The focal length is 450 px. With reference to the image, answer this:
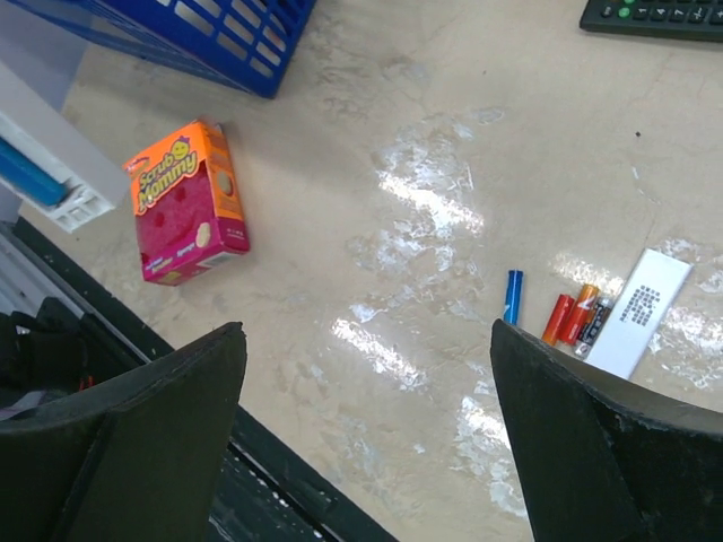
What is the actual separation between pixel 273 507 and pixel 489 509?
19.0 cm

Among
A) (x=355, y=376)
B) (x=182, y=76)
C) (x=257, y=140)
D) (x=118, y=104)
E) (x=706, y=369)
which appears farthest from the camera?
(x=118, y=104)

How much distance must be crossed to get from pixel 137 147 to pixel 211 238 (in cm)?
21.9

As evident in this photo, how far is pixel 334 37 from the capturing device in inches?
16.63

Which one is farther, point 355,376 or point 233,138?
point 233,138

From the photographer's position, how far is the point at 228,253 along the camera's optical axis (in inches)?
16.56

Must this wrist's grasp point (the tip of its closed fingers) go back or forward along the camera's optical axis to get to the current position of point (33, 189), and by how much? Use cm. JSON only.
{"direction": "forward", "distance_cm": 2.2}

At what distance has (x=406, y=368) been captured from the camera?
35.8 centimetres

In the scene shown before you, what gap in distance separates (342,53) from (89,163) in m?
0.30

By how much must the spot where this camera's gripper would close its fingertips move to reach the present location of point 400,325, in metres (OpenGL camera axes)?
(0.026, -0.021, -0.214)

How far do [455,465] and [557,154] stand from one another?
0.801 feet

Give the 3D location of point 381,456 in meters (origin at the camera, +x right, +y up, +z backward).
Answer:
(0.009, -0.145, -0.358)

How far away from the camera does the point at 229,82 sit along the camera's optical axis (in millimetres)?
436

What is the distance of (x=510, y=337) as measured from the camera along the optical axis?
129mm

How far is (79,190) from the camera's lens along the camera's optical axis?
0.17m

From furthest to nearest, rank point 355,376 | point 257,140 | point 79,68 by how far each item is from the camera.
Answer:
1. point 79,68
2. point 257,140
3. point 355,376

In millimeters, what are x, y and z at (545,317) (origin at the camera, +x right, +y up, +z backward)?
(125, -29, -318)

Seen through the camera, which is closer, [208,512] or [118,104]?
[208,512]

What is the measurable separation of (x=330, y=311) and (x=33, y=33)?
1.824ft

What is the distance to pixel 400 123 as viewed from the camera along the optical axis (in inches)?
15.09

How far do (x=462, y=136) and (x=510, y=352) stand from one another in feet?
0.89

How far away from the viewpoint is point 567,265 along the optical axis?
31.5cm

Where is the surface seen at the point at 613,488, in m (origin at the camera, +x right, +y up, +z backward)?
(0.041, -0.035, -0.074)

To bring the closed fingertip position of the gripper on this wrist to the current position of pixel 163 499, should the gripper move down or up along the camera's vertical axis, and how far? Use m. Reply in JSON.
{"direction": "down", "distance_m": 0.028}

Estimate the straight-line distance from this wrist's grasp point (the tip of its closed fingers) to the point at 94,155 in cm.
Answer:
13.3

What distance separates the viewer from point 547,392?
101 millimetres

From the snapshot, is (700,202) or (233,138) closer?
(700,202)
